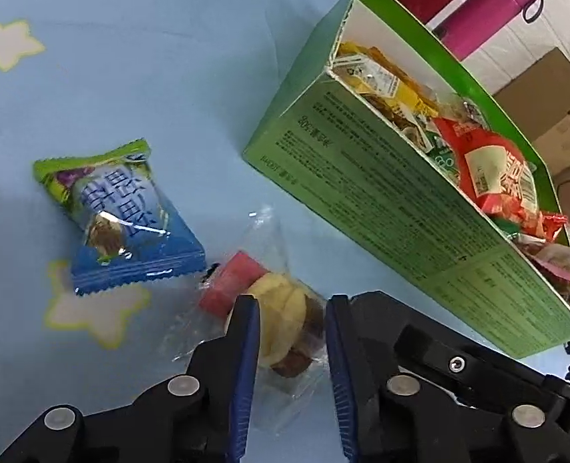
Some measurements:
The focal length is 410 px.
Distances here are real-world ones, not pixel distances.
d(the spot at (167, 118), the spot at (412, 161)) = 4.7 in
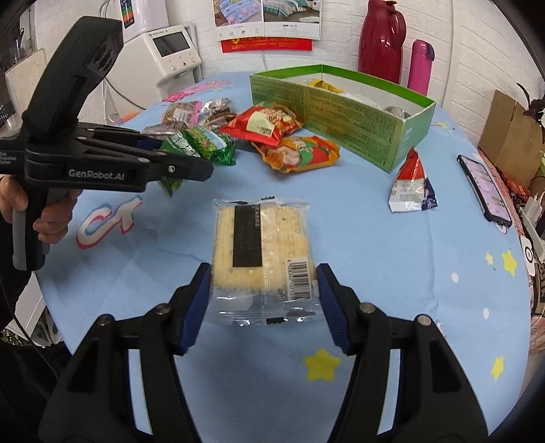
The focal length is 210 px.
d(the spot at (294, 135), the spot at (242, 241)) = 8.2 in
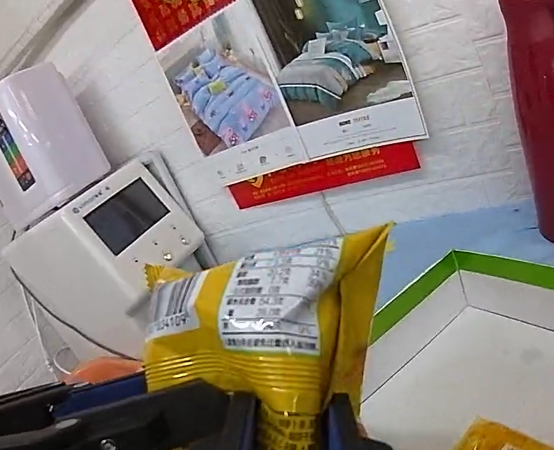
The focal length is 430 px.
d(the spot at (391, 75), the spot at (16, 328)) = 41.9 in
